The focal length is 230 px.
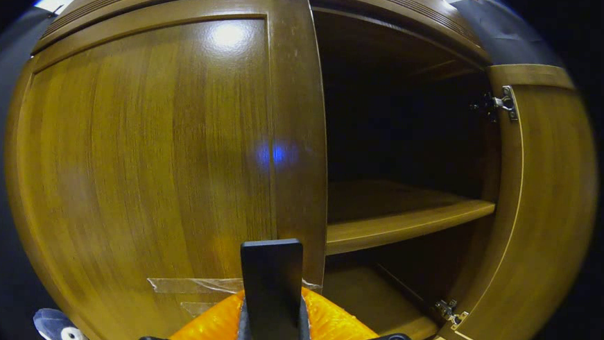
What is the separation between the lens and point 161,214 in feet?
0.39

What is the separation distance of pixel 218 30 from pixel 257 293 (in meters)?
0.18

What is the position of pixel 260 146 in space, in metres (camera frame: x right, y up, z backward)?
(-0.025, 0.017, -0.134)

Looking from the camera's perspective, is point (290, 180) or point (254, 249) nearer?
point (254, 249)

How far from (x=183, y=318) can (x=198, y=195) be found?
0.13 metres

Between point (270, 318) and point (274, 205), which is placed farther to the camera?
point (274, 205)

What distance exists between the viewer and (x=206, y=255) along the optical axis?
132 millimetres

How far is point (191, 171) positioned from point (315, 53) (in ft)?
0.38

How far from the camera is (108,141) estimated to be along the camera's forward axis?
0.330 ft

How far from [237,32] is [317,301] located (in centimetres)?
19.6

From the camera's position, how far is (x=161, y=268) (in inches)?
4.78

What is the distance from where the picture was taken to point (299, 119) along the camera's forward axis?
0.13 meters

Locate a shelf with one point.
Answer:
(397, 221)

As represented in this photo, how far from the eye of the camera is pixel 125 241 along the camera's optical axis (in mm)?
111

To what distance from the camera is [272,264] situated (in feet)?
0.33

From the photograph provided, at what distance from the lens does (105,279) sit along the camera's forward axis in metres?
0.10

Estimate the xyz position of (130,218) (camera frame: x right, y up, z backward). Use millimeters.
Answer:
(-114, -34, -111)
